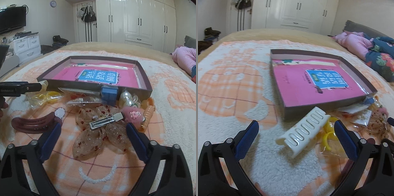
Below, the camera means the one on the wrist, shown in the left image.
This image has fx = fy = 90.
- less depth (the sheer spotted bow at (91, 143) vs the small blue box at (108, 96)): the sheer spotted bow
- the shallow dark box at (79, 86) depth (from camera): 20.5 centimeters
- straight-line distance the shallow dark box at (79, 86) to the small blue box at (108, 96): 7.3 centimeters
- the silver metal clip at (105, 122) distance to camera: 11.5 centimeters
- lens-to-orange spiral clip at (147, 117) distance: 14.5 centimeters
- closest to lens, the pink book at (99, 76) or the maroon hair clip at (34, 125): the maroon hair clip
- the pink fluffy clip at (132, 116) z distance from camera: 12.3 centimeters
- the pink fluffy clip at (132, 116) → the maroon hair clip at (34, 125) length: 16.5 centimeters
